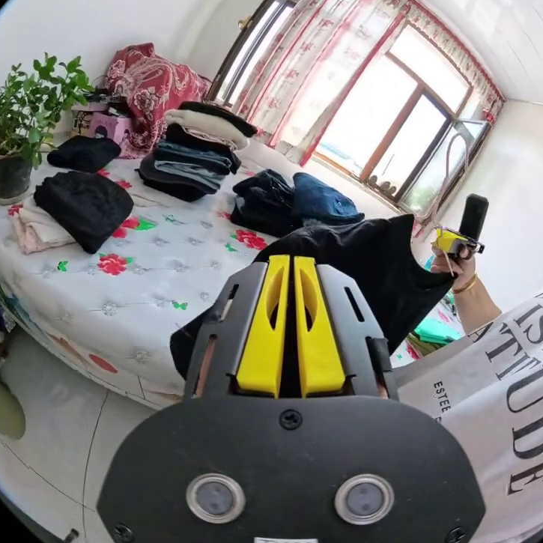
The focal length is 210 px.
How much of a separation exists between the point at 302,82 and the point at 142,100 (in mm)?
1611

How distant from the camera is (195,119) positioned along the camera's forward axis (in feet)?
2.534

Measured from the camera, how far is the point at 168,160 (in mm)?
830

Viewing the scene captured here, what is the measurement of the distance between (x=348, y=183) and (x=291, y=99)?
122.5 cm

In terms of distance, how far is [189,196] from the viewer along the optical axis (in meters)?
0.987

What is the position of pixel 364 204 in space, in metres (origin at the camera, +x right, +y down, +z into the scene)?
(1.233, -0.888, 2.541)

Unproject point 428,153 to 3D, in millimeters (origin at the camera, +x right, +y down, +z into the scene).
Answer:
(2214, -1684, 2168)

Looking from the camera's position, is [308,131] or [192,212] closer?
[192,212]

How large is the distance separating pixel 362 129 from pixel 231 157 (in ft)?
7.181

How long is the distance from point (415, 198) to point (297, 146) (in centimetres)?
191.2

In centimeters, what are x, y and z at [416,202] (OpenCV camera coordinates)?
(211.7, -100.2, 252.4)

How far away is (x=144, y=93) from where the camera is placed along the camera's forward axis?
87.7 centimetres

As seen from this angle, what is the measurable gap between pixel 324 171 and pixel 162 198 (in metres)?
1.995

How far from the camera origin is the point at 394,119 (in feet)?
6.578

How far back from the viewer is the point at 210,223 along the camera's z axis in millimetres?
937

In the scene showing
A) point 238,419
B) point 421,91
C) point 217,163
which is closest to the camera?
point 238,419

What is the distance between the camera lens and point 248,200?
103.2cm

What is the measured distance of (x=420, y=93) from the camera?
1711mm

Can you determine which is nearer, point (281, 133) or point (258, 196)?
point (258, 196)

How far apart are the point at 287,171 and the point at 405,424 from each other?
8.098 ft

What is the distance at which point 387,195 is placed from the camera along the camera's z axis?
266.7cm

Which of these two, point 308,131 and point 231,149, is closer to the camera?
point 231,149

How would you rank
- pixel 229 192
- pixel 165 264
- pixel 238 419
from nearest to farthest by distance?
pixel 238 419, pixel 165 264, pixel 229 192
